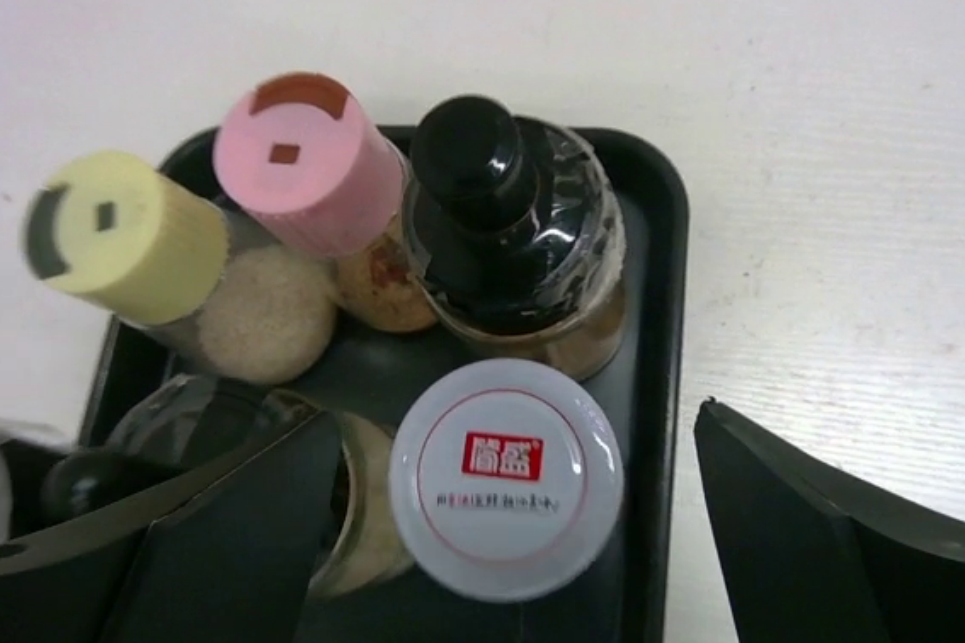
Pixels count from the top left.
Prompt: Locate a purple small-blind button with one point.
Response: No purple small-blind button in view, so I can't say.

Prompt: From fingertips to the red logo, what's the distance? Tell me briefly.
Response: About 0.026 metres.

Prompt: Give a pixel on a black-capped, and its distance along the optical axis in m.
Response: 501,194, 0.150 metres

